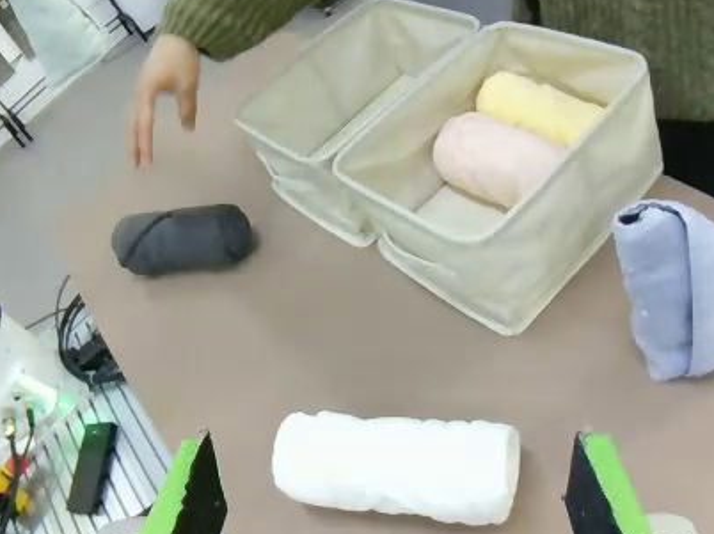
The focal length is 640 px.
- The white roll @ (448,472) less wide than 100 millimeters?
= Yep
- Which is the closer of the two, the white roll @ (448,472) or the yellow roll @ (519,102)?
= white roll
